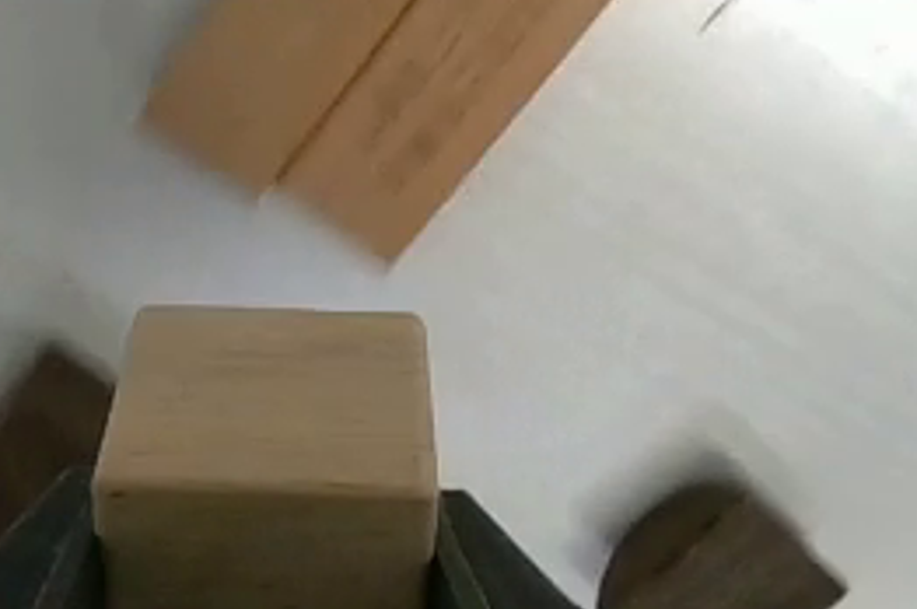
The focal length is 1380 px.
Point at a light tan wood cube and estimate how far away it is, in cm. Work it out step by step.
Position in the image: (267, 495)
Opposite edges: (95, 512), (434, 522)
Apparent size = sqrt((434 - 95)^2 + (522 - 512)^2) = 339 px
Physical size ≈ 3.0 cm
Depth = focal length * physical size / apparent size = 1380 * 3.0 / 339 = 12.2 cm
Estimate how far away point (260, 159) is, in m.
0.225
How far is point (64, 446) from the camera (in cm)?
25.2
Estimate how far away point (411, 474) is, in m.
0.121
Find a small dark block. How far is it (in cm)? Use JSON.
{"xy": [722, 586], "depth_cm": 24.6}
